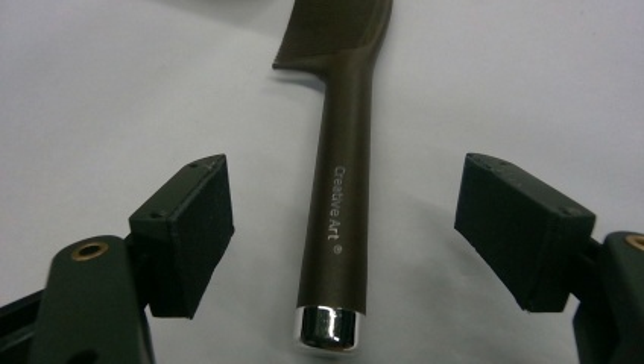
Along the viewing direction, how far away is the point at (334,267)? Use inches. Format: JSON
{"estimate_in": 3.5}
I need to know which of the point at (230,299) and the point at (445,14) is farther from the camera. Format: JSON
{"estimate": "point at (445,14)"}
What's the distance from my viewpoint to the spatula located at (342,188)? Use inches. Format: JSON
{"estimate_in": 4.1}
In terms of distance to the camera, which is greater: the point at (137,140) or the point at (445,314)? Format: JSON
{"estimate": "point at (137,140)"}
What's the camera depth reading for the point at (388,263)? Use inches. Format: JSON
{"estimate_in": 4.2}
